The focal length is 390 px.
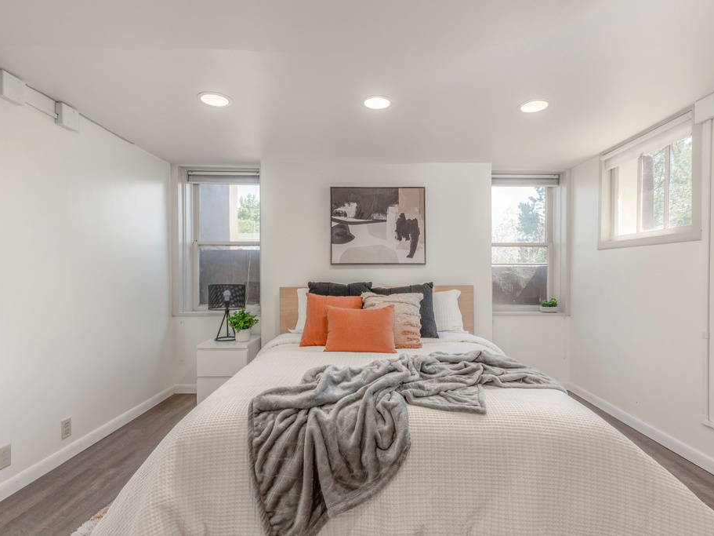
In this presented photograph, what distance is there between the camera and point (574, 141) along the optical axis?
3039 millimetres

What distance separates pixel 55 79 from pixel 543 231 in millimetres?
4102

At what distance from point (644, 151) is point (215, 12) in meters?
3.04

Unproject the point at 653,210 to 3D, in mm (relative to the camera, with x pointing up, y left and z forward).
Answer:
(436, -2267, 2891)

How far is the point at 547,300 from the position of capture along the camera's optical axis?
13.2 feet

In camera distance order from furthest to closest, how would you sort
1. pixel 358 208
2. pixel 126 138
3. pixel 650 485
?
pixel 358 208
pixel 126 138
pixel 650 485

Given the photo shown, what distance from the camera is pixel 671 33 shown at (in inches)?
63.1

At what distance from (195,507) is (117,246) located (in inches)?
88.9

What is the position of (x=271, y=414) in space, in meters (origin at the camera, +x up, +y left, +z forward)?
(-0.58, 0.34, 1.56)

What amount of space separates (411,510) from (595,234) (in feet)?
10.1

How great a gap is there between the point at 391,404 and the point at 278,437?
449 mm

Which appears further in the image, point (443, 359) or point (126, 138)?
point (126, 138)

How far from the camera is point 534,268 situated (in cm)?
404

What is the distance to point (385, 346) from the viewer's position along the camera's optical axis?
265 cm

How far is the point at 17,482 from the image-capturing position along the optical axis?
2164mm

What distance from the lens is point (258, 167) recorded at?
3.88 meters

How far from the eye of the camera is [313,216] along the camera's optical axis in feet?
12.3

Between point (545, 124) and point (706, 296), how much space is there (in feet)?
4.83

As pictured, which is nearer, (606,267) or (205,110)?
(205,110)

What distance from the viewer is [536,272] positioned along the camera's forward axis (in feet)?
13.2

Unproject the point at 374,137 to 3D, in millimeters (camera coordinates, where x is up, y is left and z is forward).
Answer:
(1006, -137, 3019)

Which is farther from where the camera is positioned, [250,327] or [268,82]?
[250,327]

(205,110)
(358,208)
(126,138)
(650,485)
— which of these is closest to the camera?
(650,485)
